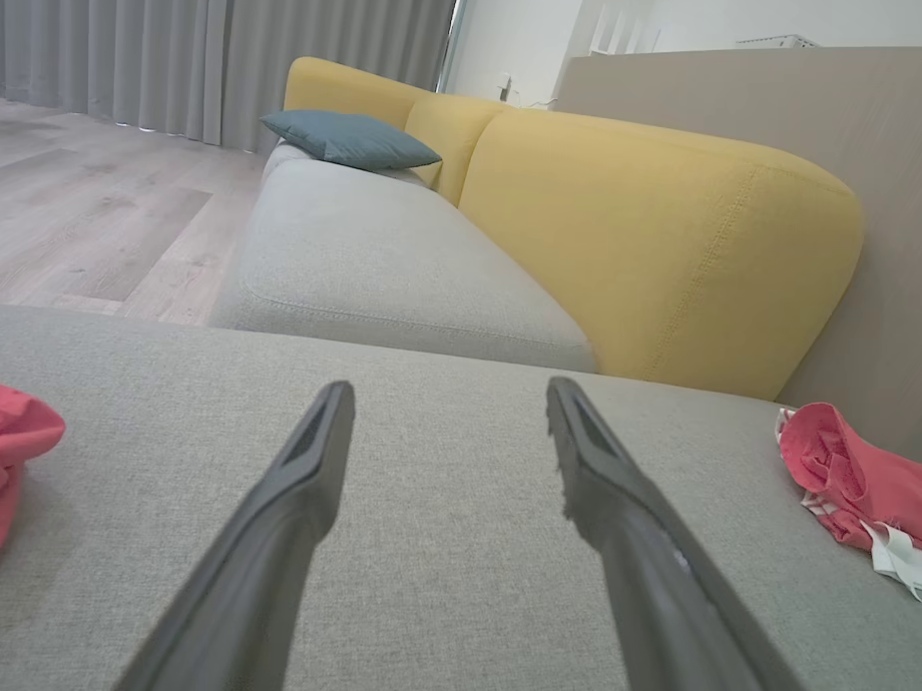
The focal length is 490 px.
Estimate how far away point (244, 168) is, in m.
2.759
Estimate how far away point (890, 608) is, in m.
0.321
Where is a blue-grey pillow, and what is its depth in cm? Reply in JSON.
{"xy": [355, 141], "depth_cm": 159.7}
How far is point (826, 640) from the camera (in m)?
0.281
